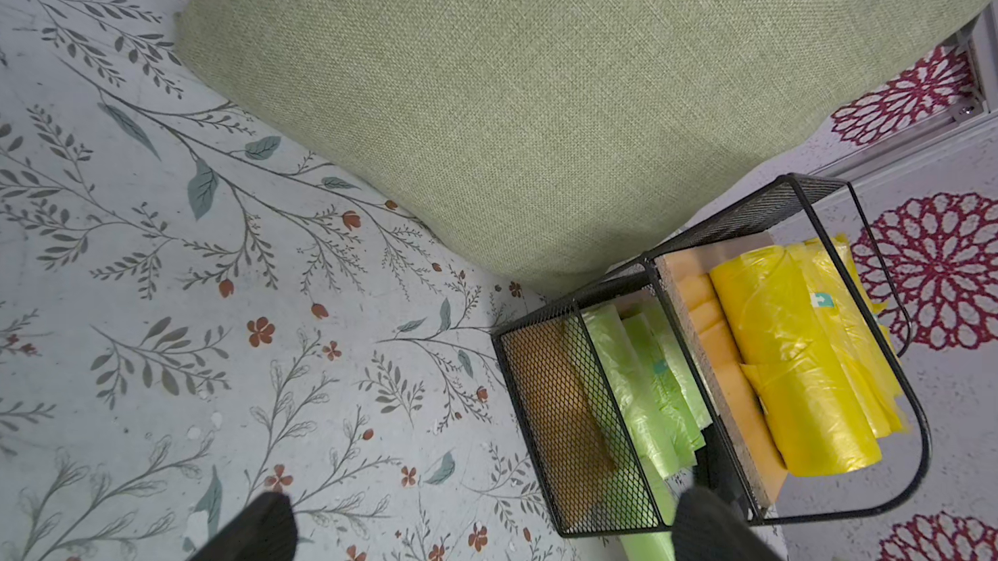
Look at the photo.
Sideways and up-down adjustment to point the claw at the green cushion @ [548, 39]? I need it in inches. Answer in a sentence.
Relative to where the gripper currently aims, the green cushion lies 1.0 inches to the right and 3.0 inches up.
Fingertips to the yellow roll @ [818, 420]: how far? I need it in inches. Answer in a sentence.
The yellow roll @ [818, 420] is located 10.3 inches from the end effector's fingertips.
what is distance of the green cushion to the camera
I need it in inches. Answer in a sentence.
Looking through the camera, the green cushion is about 9.0 inches away.
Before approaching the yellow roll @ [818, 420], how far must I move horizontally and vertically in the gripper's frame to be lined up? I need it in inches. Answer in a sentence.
To line the gripper up with the yellow roll @ [818, 420] in its own frame, it should move 7.5 inches to the right and 4.5 inches down.
